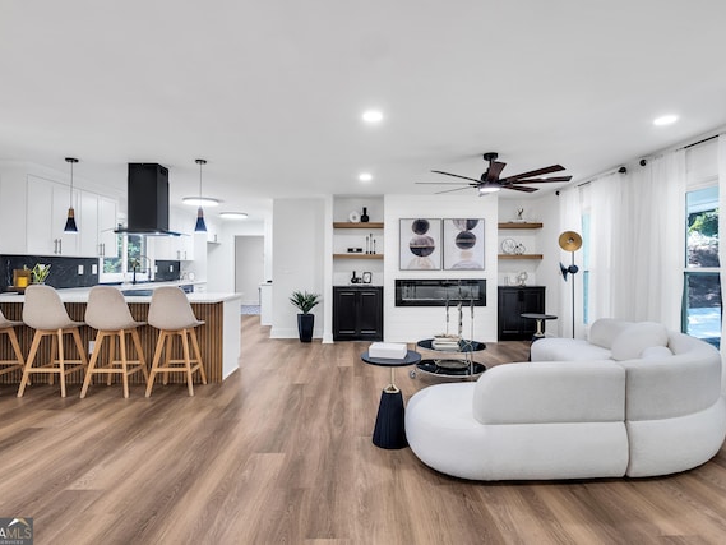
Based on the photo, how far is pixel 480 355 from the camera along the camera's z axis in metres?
5.91

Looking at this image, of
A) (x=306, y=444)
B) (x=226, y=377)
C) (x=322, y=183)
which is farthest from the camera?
(x=322, y=183)

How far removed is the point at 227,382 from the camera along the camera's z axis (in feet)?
14.7

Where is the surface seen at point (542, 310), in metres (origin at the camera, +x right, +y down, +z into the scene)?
(3.06, 0.65, 6.97)

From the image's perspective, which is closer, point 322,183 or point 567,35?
point 567,35

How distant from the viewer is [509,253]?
7.39m

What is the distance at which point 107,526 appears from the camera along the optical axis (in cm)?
196

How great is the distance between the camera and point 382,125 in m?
3.58

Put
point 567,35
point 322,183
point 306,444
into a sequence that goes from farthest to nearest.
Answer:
point 322,183 > point 306,444 > point 567,35

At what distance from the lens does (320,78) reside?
2.69 m

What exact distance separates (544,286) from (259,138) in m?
5.36

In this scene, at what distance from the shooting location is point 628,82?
9.09 feet

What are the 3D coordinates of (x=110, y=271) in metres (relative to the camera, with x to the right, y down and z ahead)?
(-4.26, -0.02, 6.84)

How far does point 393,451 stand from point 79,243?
5.39 meters

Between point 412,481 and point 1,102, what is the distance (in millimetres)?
4039

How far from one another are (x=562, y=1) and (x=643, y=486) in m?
2.63

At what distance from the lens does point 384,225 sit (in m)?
6.96

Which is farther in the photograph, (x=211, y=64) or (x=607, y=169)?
(x=607, y=169)

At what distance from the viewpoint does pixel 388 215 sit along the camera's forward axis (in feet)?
22.7

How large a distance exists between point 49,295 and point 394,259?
4.72 metres

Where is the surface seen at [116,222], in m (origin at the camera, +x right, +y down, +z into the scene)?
(-3.97, -0.80, 6.54)

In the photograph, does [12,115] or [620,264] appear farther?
[620,264]

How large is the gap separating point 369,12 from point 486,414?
2214mm
